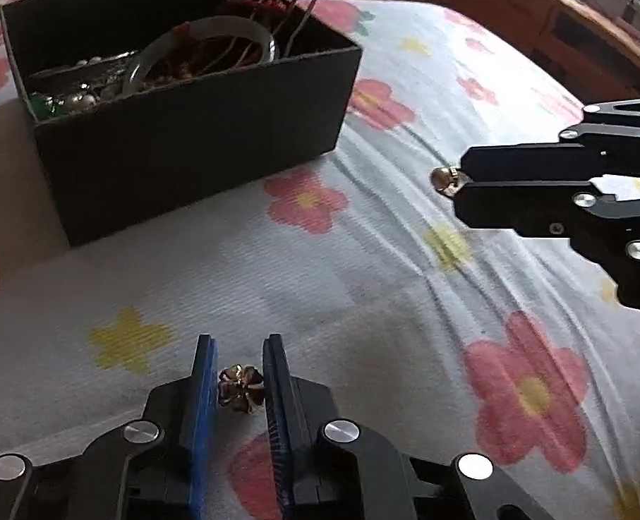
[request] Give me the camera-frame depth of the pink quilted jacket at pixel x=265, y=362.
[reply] Not found
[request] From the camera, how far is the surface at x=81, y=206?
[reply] 127 millimetres
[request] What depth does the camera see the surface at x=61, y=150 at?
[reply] 106 millimetres
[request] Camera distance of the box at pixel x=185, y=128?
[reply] 132 millimetres
